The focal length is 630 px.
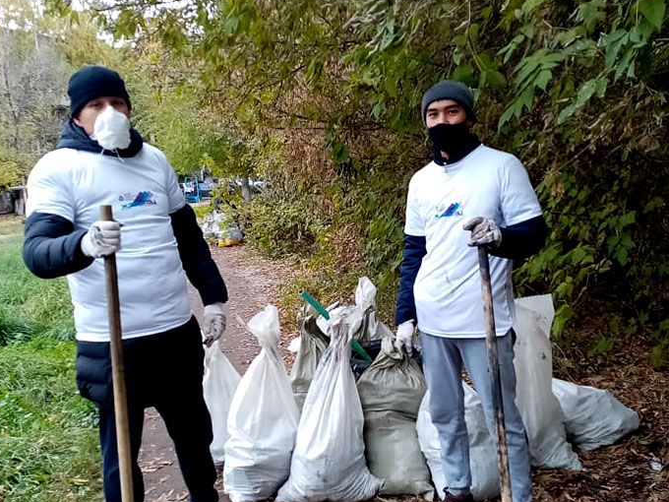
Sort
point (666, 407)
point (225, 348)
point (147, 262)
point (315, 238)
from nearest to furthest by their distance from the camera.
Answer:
point (147, 262), point (666, 407), point (225, 348), point (315, 238)

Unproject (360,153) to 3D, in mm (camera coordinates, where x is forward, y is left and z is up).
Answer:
(5749, -236, 879)

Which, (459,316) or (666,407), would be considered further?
(666,407)

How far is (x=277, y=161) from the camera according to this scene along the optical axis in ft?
27.4

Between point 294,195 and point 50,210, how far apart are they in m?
8.32

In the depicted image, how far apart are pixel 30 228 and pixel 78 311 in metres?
0.35

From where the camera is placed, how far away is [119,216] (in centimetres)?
228

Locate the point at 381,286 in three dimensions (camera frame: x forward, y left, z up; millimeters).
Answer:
(6005, -445, -344)

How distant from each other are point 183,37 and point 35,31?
3097cm

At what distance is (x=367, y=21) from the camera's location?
284 cm

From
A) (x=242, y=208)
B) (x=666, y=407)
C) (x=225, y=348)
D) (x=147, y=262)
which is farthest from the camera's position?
(x=242, y=208)

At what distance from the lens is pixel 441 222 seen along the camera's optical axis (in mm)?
2552

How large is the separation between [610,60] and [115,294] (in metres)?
1.80

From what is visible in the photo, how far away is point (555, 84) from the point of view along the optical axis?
3018mm

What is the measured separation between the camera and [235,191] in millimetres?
14947

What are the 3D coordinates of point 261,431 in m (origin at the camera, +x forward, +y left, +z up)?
(3.05, 0.36, -0.88)

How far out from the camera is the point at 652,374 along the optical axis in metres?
4.42

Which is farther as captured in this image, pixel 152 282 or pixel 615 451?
pixel 615 451

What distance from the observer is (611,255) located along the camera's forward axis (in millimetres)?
4296

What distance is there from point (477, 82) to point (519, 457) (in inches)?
68.7

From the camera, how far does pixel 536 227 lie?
2.36 metres

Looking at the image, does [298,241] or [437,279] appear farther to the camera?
[298,241]

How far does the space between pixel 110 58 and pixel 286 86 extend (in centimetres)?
2679
